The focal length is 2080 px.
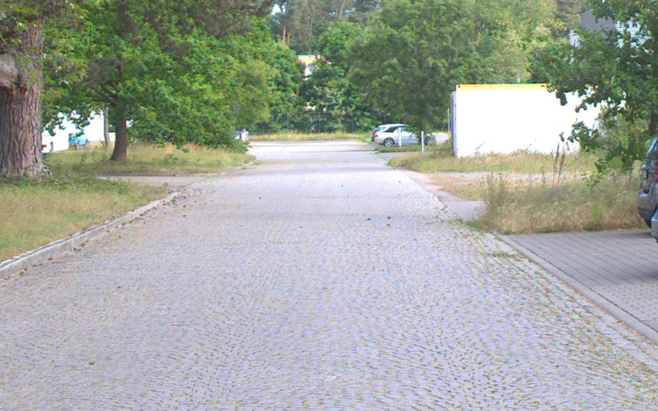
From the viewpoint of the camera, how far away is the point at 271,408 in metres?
11.6

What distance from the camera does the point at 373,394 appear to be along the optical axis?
12149 millimetres

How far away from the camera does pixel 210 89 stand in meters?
73.2

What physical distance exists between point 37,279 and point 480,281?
17.0 ft

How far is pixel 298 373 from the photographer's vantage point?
13461 millimetres

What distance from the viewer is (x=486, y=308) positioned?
18.3 metres

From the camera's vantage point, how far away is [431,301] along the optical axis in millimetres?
18888

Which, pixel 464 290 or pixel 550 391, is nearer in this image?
pixel 550 391

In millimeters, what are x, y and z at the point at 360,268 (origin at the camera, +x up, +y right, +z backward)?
(-697, 358, -23477)

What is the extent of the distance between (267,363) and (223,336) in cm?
171

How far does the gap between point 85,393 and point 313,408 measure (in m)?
1.64

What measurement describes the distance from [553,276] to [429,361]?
29.5 ft

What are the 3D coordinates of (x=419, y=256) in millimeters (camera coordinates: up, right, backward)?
(-634, 1140, -26063)

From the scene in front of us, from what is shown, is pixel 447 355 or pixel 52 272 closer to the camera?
pixel 447 355

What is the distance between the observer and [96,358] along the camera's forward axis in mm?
14403

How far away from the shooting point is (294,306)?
59.6 feet

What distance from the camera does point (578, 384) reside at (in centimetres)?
1294

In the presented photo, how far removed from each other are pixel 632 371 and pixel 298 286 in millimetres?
7186

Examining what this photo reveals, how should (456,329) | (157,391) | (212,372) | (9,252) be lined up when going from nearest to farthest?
1. (157,391)
2. (212,372)
3. (456,329)
4. (9,252)

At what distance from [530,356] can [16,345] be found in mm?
3863

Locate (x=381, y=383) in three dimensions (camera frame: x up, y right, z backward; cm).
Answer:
(-108, 32, -1279)

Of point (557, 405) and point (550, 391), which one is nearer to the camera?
point (557, 405)

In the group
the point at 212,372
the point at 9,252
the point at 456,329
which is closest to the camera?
the point at 212,372
